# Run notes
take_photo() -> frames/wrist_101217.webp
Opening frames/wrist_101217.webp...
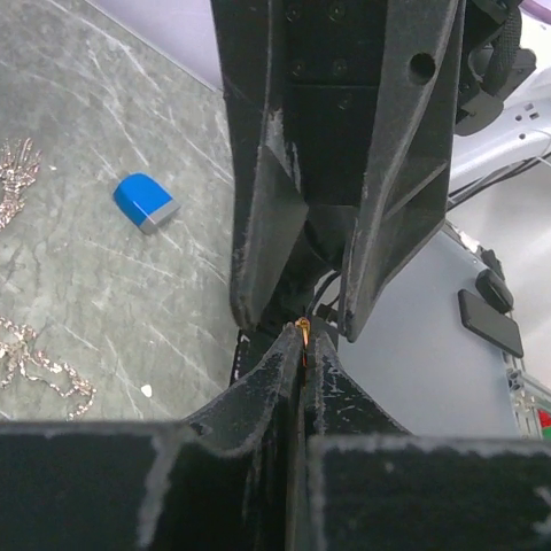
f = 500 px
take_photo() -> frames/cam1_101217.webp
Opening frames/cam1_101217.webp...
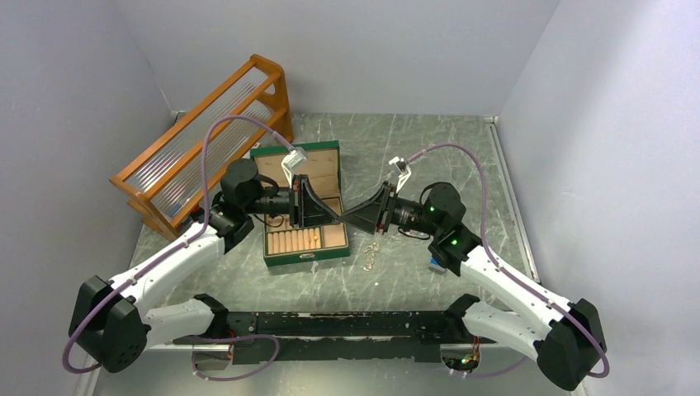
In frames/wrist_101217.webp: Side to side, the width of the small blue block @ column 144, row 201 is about 2.2 inches.
